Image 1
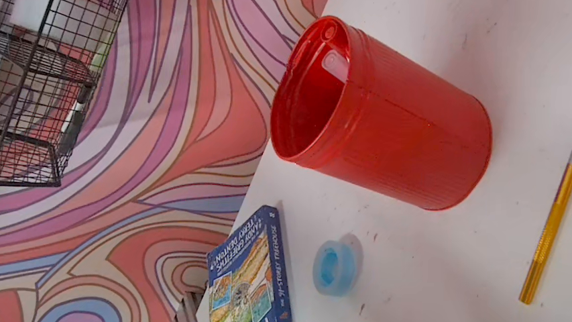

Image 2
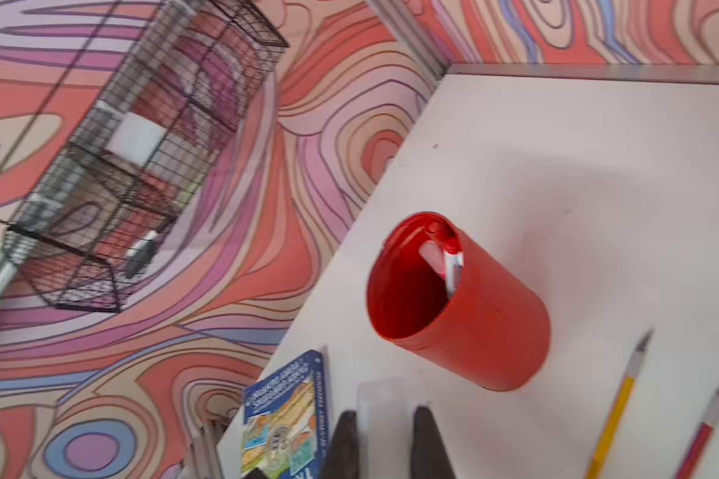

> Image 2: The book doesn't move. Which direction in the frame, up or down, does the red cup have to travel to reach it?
down
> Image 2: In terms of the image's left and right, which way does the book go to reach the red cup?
right
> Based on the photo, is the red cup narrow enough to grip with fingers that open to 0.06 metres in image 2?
no
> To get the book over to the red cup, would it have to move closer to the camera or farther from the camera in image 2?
closer
